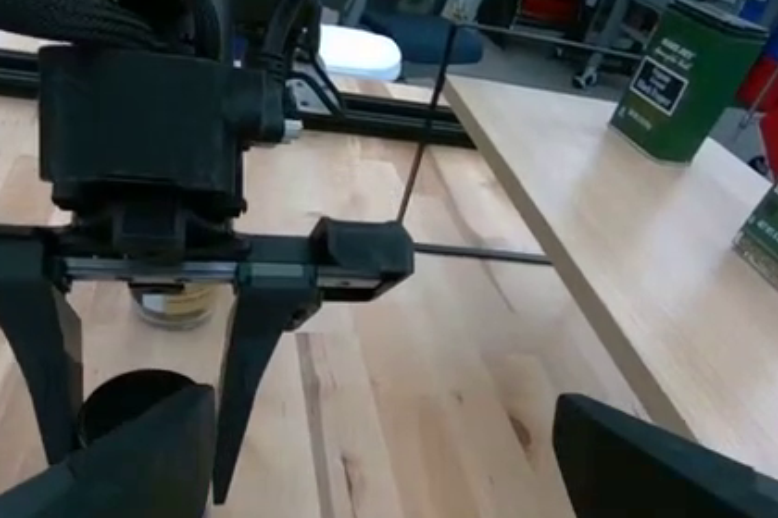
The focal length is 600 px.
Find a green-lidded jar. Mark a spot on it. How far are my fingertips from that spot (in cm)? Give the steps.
Where the fingertips would meet: pixel (389, 417), depth ≈ 10.9 cm
Green-lidded jar: pixel (706, 43), depth ≈ 33.5 cm
Forward = object depth - fingertip depth = 33.5 - 10.9 = 22.6 cm
Right of the fingertips ≈ 20.1 cm
Down from the fingertips ≈ -17.2 cm
Straight-line distance = sqrt(forward^2 + right^2 + down^2) = sqrt(22.6^2 + 20.1^2 + (-17.2)^2) = 34.8 cm
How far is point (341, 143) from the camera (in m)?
0.650
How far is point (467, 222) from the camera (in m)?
0.570
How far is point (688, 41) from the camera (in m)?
0.346
